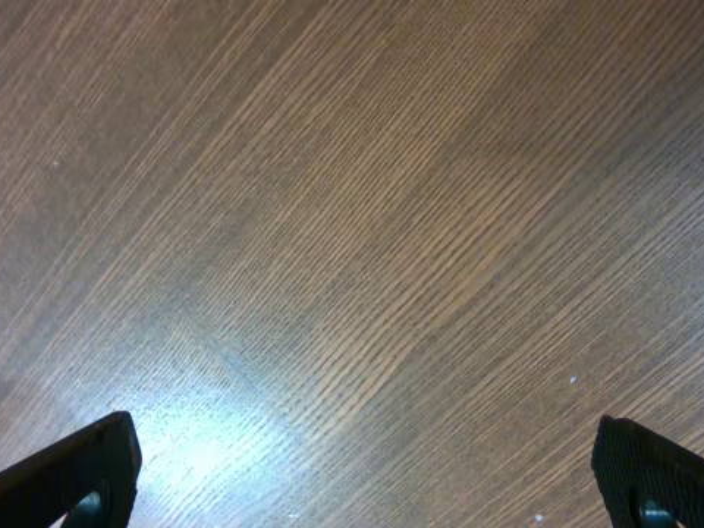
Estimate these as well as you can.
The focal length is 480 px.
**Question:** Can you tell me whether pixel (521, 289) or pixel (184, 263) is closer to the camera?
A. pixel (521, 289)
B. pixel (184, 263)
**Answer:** A

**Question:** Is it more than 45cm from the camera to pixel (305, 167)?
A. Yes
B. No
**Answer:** B

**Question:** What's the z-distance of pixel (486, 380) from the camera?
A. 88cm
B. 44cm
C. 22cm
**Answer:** C

